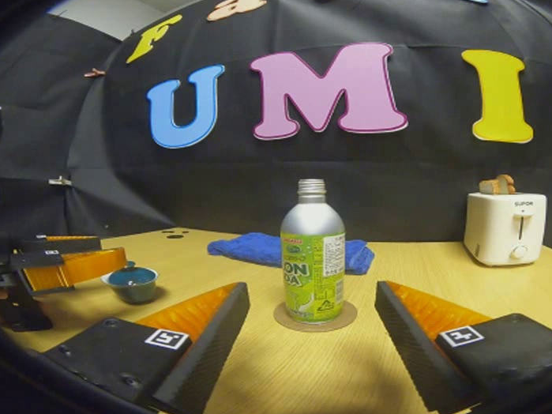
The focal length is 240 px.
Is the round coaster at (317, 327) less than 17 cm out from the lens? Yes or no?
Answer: No
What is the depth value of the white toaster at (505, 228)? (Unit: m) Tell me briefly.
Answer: The white toaster at (505, 228) has a depth from the camera of 0.269 m.
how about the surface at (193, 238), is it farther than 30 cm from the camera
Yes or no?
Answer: Yes
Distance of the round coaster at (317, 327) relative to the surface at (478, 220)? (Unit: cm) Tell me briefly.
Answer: The Euclidean distance from the surface at (478, 220) to the round coaster at (317, 327) measures 40.2 cm.
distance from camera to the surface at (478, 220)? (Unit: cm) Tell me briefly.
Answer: The surface at (478, 220) appears at a camera distance of 34.6 cm.
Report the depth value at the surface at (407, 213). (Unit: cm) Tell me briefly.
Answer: In camera coordinates, the surface at (407, 213) has a depth of 49.8 cm.
